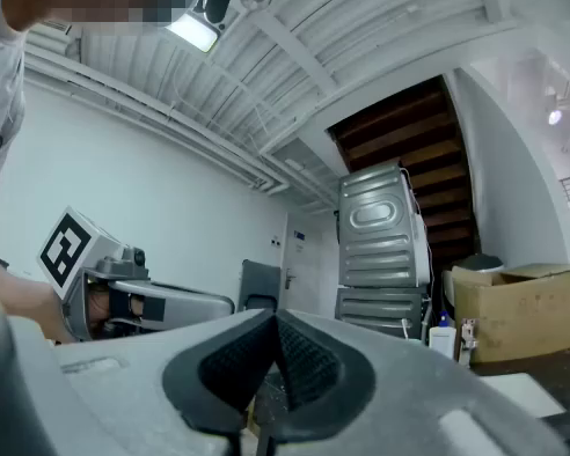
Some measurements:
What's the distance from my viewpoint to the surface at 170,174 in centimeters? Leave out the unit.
180
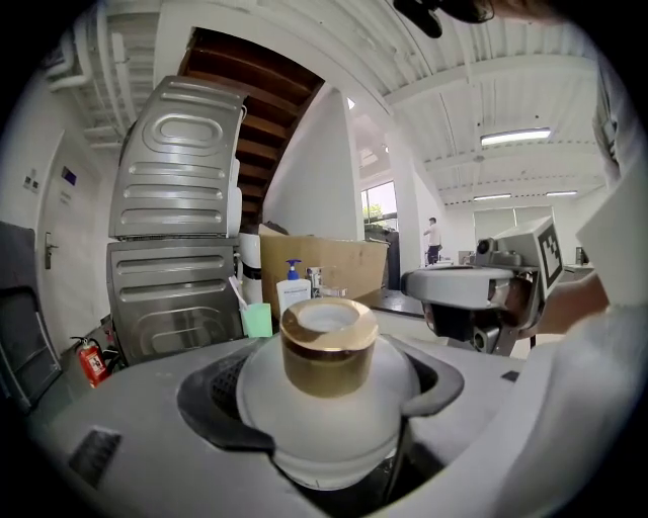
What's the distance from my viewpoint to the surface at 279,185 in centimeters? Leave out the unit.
182
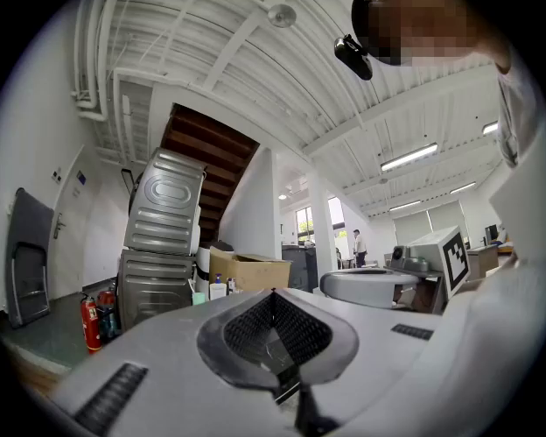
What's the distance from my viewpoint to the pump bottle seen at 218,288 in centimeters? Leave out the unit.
64
